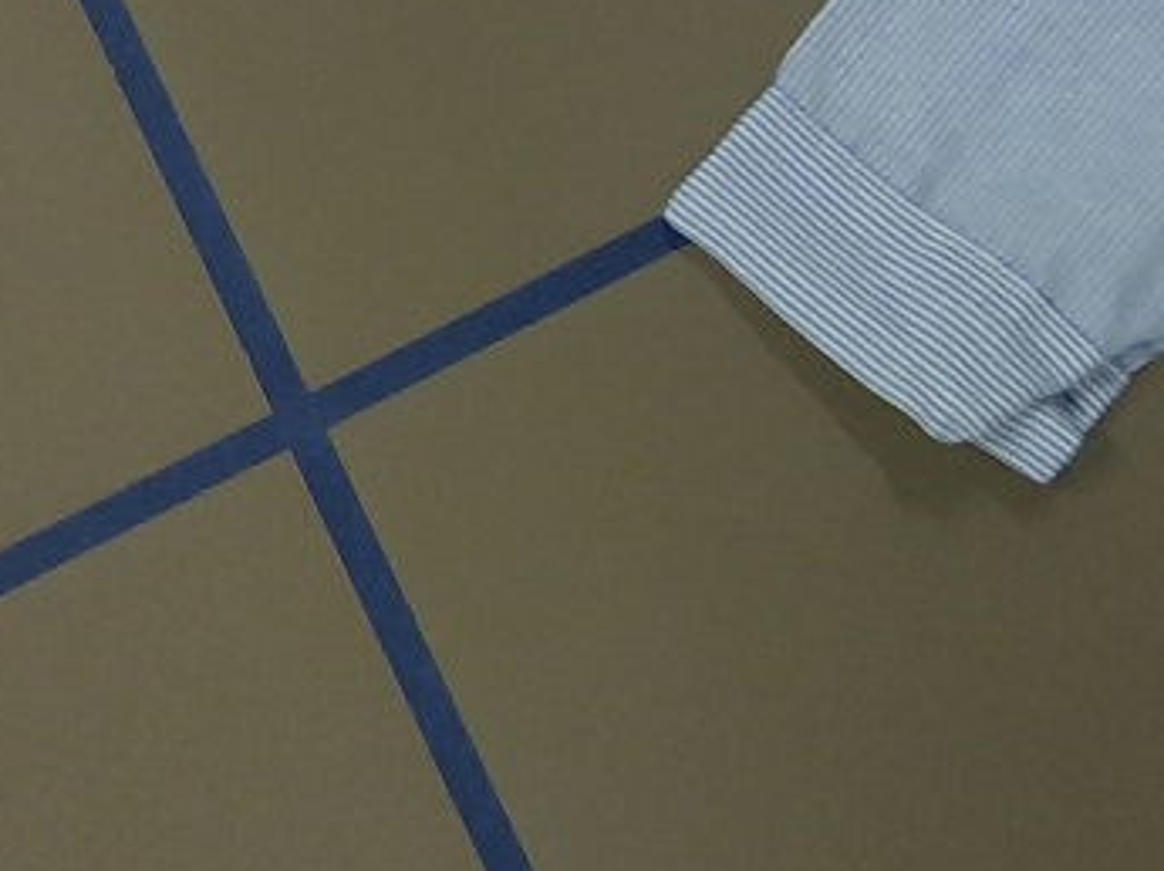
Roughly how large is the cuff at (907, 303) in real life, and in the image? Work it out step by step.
Actual size: about 11.3 cm
Edges: (712, 152), (1080, 437)
Size in the image = sqrt((1080 - 712)^2 + (437 - 152)^2) = 465 px
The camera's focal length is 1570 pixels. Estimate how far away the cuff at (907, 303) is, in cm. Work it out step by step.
Depth = focal length * actual size / size in the image = 1570 * 11.3 / 465 = 38.2 cm
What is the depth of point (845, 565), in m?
0.379
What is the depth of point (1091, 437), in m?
0.385
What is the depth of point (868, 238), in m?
0.386
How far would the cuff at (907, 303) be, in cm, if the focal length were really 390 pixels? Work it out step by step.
Depth = focal length * actual size / size in the image = 390 * 11.3 / 465 = 9.5 cm
